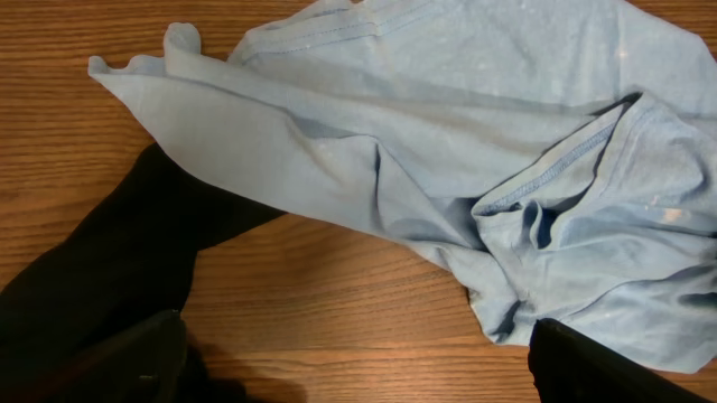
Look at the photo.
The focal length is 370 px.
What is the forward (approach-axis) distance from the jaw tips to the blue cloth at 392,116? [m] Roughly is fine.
About 0.17 m along the axis.

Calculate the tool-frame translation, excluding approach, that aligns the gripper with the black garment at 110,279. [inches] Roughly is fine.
Go 6 in left and 3 in down.

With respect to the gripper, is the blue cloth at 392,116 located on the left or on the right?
Looks like right.

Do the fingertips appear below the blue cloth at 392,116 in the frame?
Yes.

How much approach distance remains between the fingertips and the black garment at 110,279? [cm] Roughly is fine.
I'd say 11 cm.

